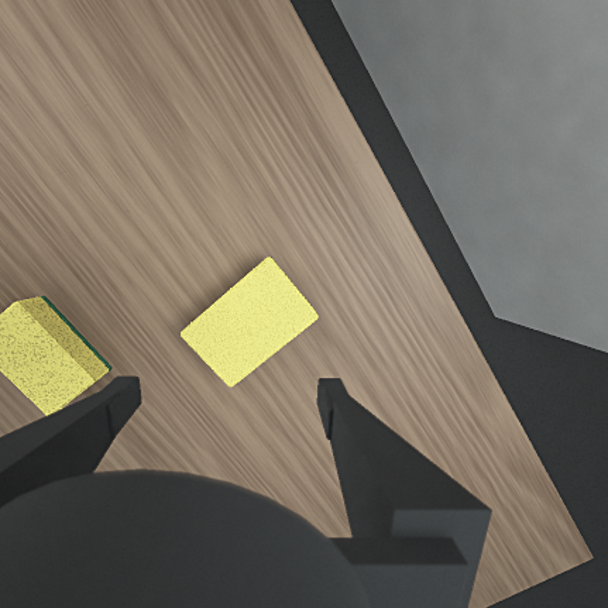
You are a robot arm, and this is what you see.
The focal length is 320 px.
viewer distance to the spot at pixel (368,395): 35.7 centimeters.
depth at the sponge at (250,322): 29.7 centimeters.
the spot at pixel (521,454) depth beyond the spot at pixel (169,178): 8.5 centimeters.
the spot at pixel (106,315) camera range: 31.5 centimeters.
the spot at pixel (332,350) distance from lens: 34.4 centimeters.
viewer distance to the spot at pixel (412,284): 34.0 centimeters.
the spot at pixel (412,284)–the sponge at (250,322) distance: 16.8 centimeters.
